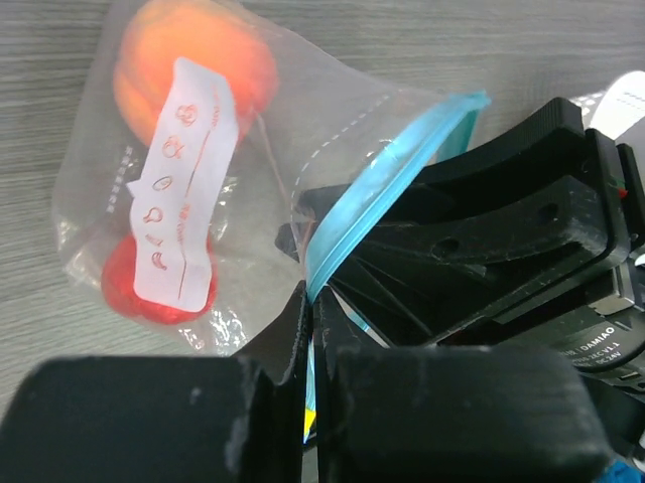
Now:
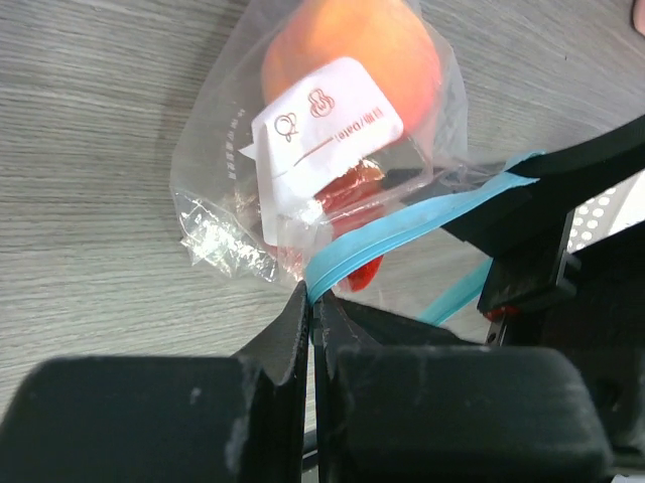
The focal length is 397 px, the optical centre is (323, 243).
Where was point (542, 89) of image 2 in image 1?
[484, 37]
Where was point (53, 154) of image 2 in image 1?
[4, 224]
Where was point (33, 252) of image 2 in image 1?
[11, 299]
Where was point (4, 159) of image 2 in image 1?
out of view
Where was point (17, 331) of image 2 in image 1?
[17, 360]
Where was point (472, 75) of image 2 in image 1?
[388, 50]
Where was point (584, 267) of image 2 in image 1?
moved
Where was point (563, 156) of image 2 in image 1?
moved
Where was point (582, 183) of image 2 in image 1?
moved
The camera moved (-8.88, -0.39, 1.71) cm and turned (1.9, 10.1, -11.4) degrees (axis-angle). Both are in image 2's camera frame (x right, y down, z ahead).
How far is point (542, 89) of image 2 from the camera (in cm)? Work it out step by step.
In image 1: (484, 37)
Lens distortion: small
Corrected for the turn = (484, 37) rotated by (-1.9, -10.1, 11.4) degrees = (439, 91)
Disparity in x = 439 - 542 = -103 px
Pixels from centre = 439 - 323 = 116 px
Depth = (focal length * move right - pixels from centre * move ahead) / disparity = (397 * (-8.88) - 116 * 1.71) / (-103) = (-3525.36 - 198.36) / (-103) = -3723.72 / (-103) = 36.2 cm
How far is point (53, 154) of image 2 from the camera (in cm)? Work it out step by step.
In image 1: (4, 224)
Lens distortion: small
Corrected for the turn = (4, 224) rotated by (-1.9, -10.1, 11.4) degrees = (-118, 153)
Disparity in x = -118 - 53 = -171 px
Pixels from centre = -118 - 323 = -441 px
Depth = (focal length * move right - pixels from centre * move ahead) / disparity = (397 * (-8.88) - (-441) * 1.71) / (-171) = (-3525.36 - (-754.11)) / (-171) = -2771.25 / (-171) = 16.2 cm
